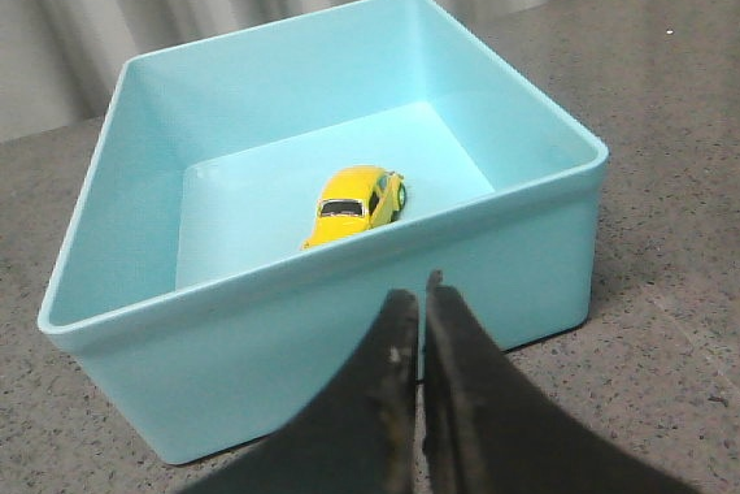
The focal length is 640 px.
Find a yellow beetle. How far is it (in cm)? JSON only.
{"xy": [365, 196], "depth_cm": 39.3}
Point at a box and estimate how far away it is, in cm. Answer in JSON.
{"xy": [186, 299], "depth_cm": 24.5}
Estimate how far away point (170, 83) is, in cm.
50.2
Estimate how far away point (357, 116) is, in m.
0.558
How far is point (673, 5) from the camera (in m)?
0.703
